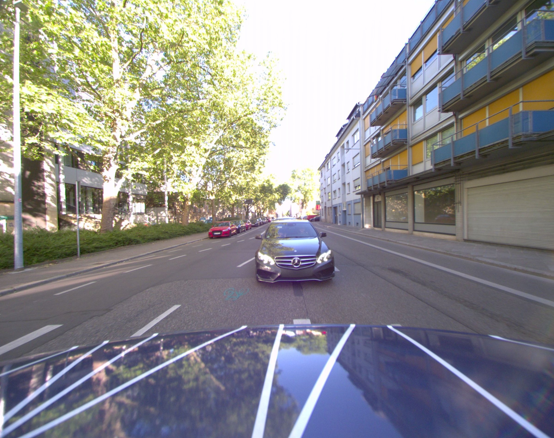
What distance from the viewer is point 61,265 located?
824 centimetres

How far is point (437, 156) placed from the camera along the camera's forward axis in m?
9.63

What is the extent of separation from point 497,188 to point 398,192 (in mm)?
7503

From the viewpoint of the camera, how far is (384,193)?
58.8 feet

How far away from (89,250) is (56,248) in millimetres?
1150

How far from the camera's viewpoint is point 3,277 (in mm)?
6695

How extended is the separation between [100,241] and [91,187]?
18.6 m

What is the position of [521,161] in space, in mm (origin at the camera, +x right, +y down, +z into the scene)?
(8908, -2079, 7389)

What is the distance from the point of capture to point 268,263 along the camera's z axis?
182 inches

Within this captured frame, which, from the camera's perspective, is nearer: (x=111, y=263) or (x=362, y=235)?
(x=111, y=263)

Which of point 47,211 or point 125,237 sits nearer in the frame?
point 125,237

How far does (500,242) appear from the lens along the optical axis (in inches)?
325

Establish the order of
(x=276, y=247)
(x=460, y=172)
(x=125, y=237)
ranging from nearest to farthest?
(x=276, y=247), (x=460, y=172), (x=125, y=237)

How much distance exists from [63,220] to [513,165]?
27513 mm

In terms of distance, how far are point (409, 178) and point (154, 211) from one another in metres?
44.4

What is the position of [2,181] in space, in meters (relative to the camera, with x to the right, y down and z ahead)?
(-16.31, -2.25, 12.98)

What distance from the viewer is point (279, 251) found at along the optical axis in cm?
491

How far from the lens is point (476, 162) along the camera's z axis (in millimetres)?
8076

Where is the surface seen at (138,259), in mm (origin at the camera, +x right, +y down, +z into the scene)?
(-6324, 1829, 9774)

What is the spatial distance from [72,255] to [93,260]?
69 centimetres

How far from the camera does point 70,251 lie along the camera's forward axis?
8876mm

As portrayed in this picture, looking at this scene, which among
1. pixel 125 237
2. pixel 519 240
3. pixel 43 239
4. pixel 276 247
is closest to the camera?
pixel 276 247

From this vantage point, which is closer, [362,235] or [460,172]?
[460,172]
